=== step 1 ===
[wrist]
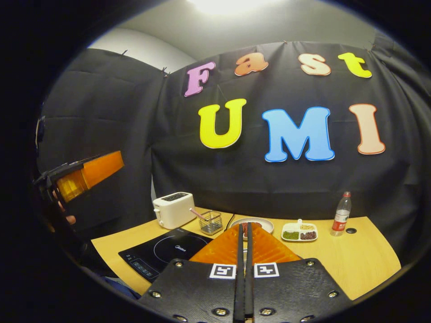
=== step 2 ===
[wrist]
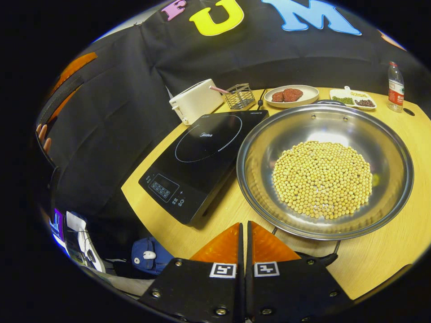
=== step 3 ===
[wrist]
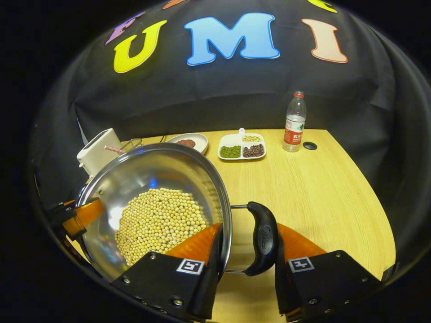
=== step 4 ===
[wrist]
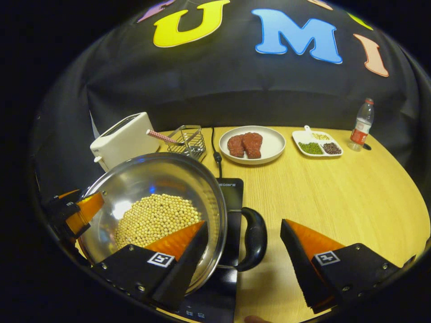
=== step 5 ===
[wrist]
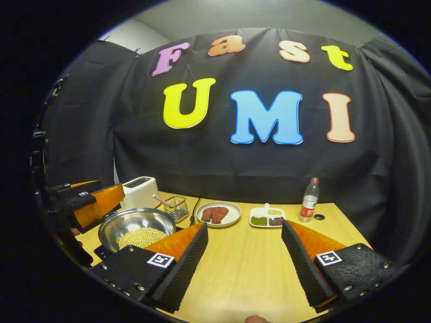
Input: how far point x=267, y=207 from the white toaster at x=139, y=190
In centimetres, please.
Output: Around 60.8 cm.
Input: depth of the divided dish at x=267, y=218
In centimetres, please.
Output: It's roughly 53.8 cm from the lens.
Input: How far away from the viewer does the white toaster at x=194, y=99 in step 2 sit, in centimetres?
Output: It's roughly 53.7 cm from the lens.
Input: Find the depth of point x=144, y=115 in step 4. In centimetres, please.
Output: Its depth is about 42.4 cm.
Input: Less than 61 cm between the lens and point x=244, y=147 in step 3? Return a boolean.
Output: true
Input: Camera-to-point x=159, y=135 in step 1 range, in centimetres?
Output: About 113.0 cm from the camera.
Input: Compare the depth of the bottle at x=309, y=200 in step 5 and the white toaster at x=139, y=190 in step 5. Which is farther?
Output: The white toaster is further.
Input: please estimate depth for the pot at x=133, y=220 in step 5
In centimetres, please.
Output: Maybe 42.5 cm.
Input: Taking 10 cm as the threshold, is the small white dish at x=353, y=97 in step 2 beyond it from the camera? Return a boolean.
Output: true
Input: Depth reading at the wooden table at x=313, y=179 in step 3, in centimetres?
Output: The depth is 31.1 cm.
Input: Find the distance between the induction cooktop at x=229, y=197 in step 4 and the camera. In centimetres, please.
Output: 23.4 cm, roughly.
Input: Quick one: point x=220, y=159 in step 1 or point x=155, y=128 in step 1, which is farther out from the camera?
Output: Point x=155, y=128 in step 1, it's more distant.
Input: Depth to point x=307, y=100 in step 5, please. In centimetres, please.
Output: Its depth is about 54.7 cm.
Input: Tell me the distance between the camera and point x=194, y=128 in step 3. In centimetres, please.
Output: 64.1 cm, roughly.
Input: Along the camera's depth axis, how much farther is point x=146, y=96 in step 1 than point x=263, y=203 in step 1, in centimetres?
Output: Close to 39.1 cm.
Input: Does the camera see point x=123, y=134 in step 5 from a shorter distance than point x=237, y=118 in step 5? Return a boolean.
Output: false
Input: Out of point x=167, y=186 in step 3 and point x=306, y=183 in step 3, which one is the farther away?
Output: Point x=306, y=183 in step 3 is the farther one.
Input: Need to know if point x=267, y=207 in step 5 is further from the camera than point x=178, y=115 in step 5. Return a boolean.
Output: false
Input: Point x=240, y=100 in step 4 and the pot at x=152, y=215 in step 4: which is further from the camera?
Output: The farther one is point x=240, y=100 in step 4.
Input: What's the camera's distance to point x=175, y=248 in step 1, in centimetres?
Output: About 40.9 cm.
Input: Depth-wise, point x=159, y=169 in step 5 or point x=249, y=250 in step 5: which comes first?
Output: That would be point x=249, y=250 in step 5.
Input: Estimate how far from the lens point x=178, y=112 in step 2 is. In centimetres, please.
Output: 57.2 cm from the camera.
